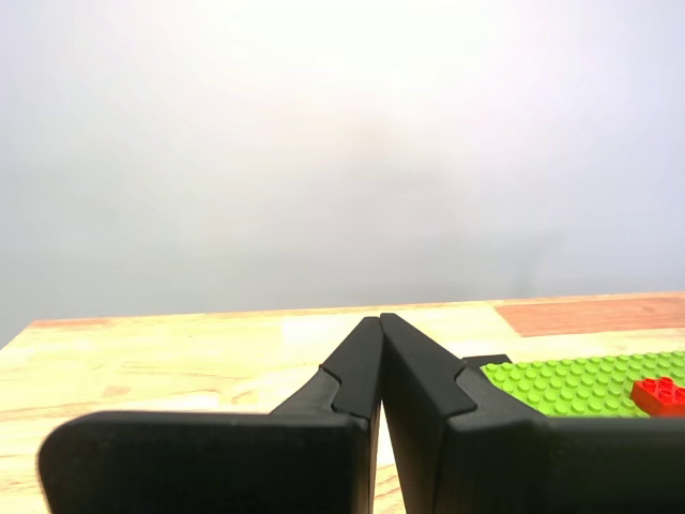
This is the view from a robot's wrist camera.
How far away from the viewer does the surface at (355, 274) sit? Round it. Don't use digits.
One hundred nine centimetres
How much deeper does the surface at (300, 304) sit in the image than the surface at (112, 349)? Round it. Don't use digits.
Sixty-six centimetres
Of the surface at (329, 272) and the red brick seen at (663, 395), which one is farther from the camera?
The surface at (329, 272)
